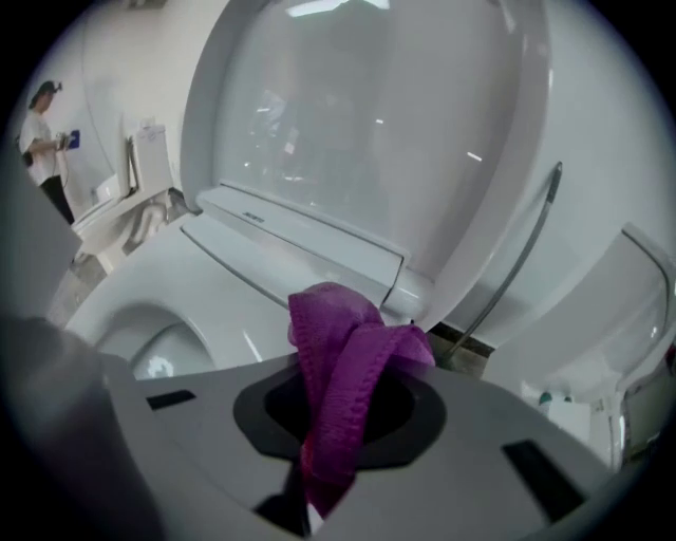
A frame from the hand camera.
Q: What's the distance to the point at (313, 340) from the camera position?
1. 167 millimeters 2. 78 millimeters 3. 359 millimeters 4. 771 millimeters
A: 2
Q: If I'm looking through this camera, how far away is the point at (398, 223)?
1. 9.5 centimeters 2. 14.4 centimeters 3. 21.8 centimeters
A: 2
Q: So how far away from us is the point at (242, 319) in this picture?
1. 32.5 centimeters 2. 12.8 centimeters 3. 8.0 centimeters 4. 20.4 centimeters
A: 2
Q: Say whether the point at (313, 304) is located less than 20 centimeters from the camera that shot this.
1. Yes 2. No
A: 1
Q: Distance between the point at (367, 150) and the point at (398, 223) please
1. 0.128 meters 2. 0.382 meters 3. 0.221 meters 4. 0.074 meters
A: 4
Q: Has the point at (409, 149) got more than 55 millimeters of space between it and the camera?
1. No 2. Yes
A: 2
